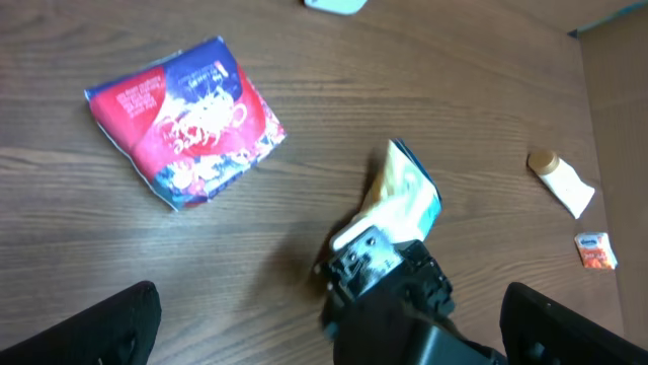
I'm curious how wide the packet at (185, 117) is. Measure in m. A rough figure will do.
0.13 m.
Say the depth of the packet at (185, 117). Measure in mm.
282 mm.
